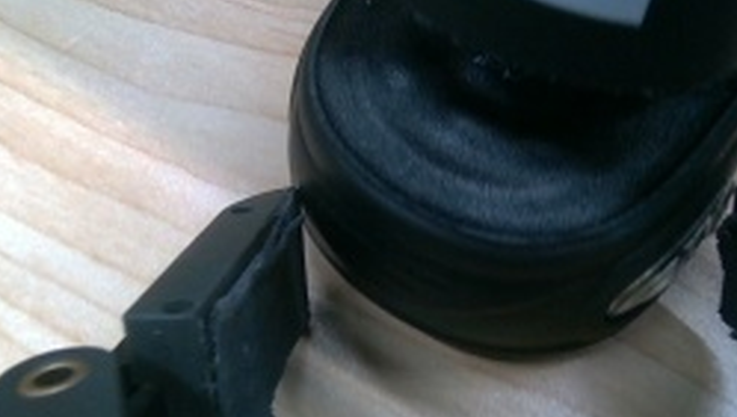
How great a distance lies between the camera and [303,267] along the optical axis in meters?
0.088

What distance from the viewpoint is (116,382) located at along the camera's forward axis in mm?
61

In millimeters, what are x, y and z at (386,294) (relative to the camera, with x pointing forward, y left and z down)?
(84, -3, 11)

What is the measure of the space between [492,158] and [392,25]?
0.022 m

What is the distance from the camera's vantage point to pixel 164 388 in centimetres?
6.6

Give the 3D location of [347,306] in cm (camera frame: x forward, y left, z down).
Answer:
(10.8, 0.3, 1.6)

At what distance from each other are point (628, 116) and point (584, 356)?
4.7 centimetres

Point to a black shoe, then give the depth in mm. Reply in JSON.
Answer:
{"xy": [534, 122], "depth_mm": 72}

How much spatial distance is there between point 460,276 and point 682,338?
0.173ft

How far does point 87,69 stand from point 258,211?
71 mm

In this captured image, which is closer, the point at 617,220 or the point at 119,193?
the point at 617,220

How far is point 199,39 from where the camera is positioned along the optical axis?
0.138 metres

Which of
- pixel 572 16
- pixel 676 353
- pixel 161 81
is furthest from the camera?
pixel 161 81

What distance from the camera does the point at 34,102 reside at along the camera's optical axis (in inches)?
5.16

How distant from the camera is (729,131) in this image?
6.9 cm

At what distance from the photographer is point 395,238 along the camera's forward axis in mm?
75

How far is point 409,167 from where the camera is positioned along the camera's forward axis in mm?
74

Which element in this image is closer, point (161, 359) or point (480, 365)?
point (161, 359)
